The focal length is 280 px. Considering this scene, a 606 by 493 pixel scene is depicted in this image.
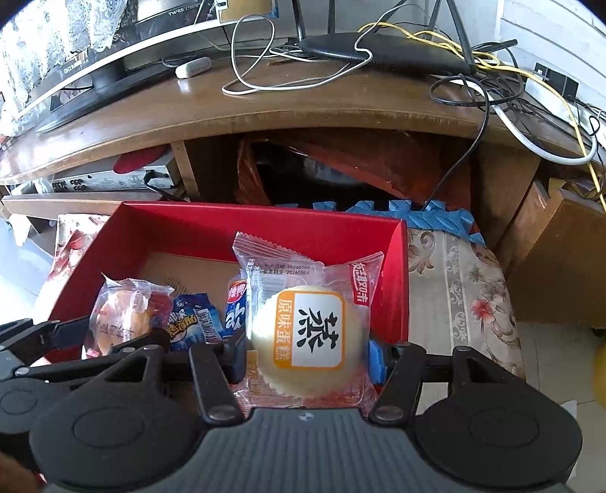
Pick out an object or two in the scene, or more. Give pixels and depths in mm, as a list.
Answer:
- wrapped pale steamed cake (309, 337): 112 mm
- router (378, 52): 260 mm

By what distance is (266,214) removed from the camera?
228 mm

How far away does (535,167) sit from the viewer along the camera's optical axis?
9.84 inches

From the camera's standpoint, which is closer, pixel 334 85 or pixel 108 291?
pixel 108 291

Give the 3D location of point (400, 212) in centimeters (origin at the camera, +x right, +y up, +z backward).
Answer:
(11.1, 6.0, -31.5)

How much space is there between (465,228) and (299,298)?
26.5 cm

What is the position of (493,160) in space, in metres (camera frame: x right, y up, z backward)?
(0.279, 0.153, -0.332)

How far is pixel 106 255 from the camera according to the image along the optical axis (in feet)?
0.78

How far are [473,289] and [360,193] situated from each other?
19.0cm

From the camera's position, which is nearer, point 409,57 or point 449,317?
point 449,317

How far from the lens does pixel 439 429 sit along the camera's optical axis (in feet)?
0.15

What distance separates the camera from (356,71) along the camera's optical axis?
0.912ft

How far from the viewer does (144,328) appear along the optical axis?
15.9cm

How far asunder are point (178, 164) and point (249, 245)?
21.9cm

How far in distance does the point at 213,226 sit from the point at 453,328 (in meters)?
0.23

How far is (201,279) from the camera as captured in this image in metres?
0.27

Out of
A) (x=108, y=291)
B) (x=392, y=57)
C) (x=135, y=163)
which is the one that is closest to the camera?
(x=108, y=291)

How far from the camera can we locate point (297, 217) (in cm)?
22.5
